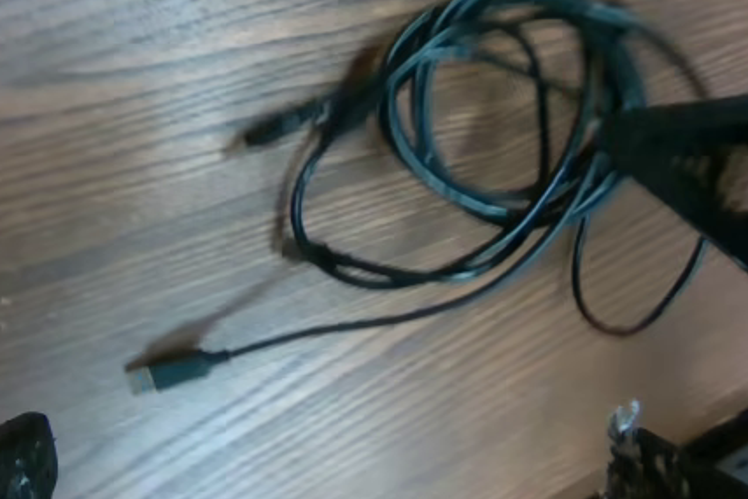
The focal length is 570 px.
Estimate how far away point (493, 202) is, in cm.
32.0
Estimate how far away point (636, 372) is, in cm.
39.8
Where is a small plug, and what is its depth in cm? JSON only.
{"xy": [181, 368], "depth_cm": 27.8}
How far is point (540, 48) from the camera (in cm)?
30.7
